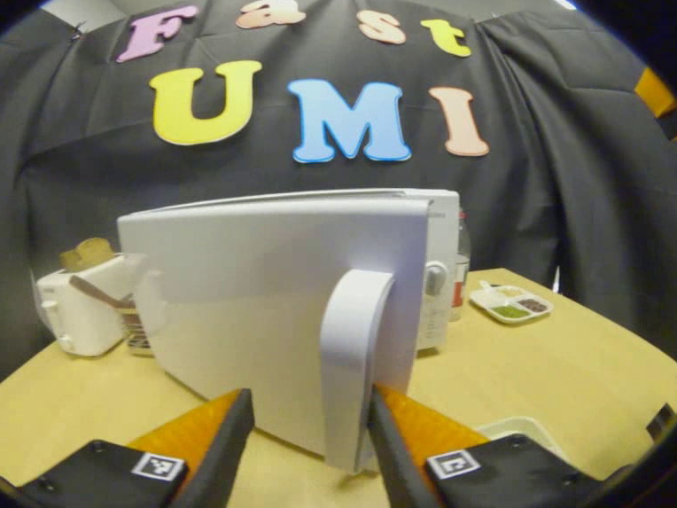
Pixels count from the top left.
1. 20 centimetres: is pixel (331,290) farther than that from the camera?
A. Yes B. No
B. No
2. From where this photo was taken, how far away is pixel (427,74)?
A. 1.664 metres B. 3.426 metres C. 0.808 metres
C. 0.808 metres
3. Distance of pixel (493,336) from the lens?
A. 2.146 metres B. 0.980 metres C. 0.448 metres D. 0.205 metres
C. 0.448 metres
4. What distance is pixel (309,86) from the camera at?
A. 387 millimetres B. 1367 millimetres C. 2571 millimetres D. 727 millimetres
D. 727 millimetres
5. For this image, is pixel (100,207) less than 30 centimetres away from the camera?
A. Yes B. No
B. No
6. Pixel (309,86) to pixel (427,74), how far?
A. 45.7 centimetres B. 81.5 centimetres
A. 45.7 centimetres
